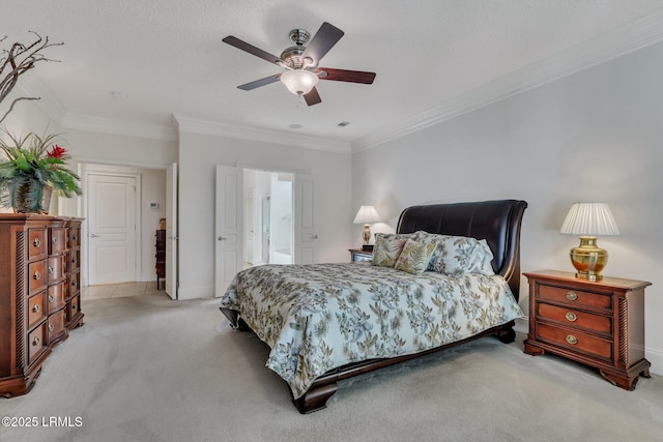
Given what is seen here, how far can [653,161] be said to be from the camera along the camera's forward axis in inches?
90.3

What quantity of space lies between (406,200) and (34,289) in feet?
13.4

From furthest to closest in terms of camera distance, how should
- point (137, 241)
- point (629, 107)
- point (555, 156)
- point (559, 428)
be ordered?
point (137, 241), point (555, 156), point (629, 107), point (559, 428)

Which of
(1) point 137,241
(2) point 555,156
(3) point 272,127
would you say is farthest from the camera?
(1) point 137,241

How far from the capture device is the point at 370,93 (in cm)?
360

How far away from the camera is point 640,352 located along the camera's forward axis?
7.22 feet

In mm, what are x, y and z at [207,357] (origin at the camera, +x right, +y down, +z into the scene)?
(-1022, 1129, 2537)

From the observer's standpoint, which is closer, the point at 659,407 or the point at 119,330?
the point at 659,407

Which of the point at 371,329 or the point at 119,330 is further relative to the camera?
the point at 119,330

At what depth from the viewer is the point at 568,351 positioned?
2.38 m

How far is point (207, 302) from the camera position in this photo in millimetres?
4293

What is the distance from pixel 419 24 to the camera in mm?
2336

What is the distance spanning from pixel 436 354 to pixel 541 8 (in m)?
2.72

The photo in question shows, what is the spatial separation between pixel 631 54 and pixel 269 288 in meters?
3.39

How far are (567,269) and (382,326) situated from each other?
1.91m

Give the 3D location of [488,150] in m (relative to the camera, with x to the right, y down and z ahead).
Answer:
(1.77, -0.79, 3.46)

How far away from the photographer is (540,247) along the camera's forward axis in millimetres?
2957

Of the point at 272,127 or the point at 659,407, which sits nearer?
the point at 659,407

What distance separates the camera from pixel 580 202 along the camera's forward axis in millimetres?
2668

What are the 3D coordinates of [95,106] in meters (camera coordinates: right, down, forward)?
(-3.02, -1.47, 3.94)

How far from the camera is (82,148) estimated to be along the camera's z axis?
14.2 ft

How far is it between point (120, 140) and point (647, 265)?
6.13 m

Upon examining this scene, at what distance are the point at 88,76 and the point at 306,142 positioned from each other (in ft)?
10.00
